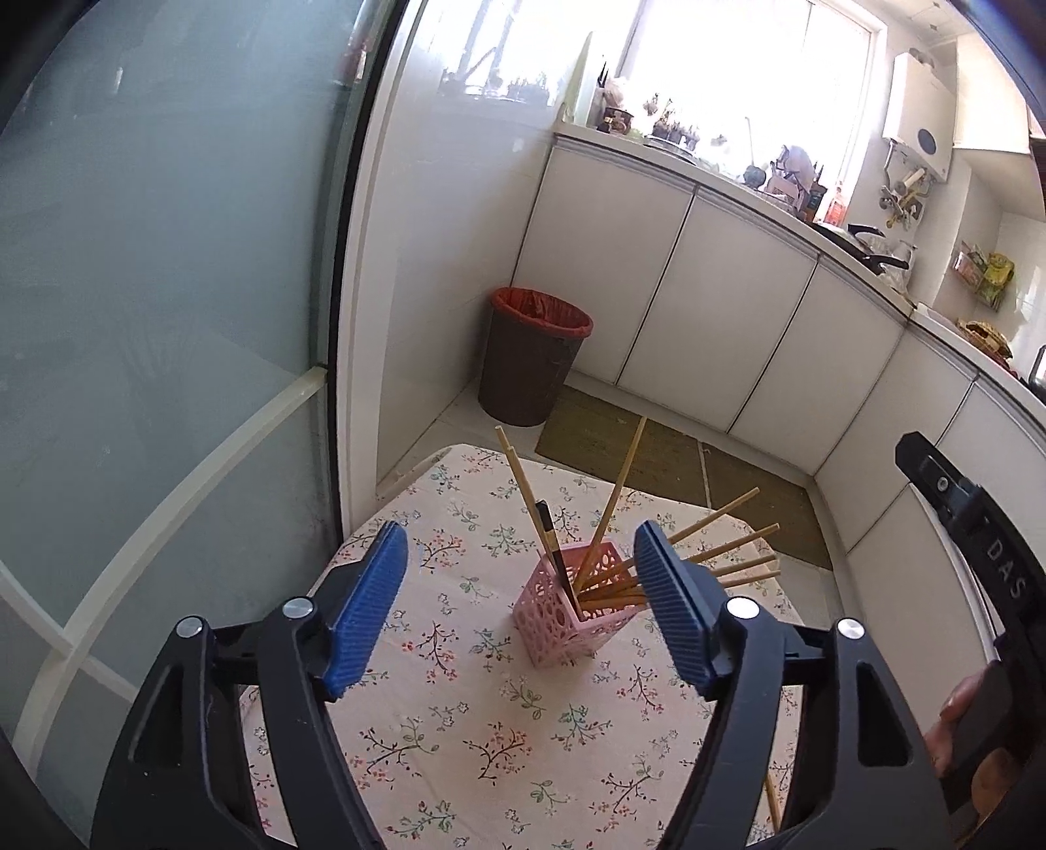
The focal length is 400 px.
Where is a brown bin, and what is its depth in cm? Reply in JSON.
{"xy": [539, 331], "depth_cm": 88.7}
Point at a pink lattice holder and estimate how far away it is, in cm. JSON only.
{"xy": [550, 627], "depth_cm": 30.0}
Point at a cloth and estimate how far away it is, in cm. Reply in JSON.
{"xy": [466, 745], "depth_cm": 24.7}
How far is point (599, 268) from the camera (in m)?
1.045
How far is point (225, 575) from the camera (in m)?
0.218
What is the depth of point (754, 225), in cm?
85.0
